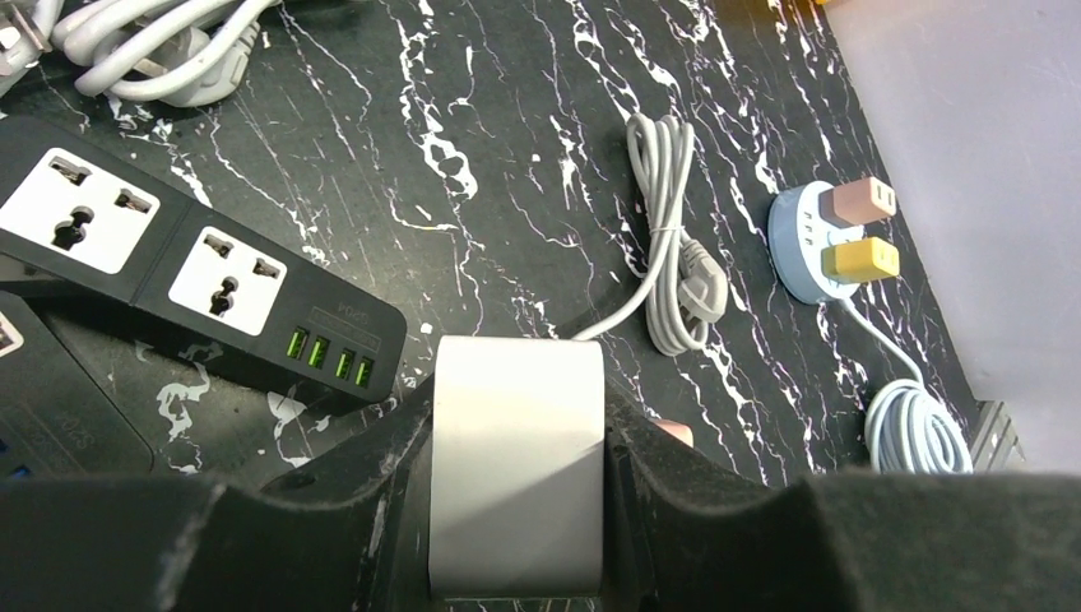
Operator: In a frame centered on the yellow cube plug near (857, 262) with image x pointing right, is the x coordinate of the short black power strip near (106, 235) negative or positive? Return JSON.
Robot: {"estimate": "negative"}
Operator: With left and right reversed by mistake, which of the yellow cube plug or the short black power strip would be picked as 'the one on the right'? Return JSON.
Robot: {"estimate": "the short black power strip"}
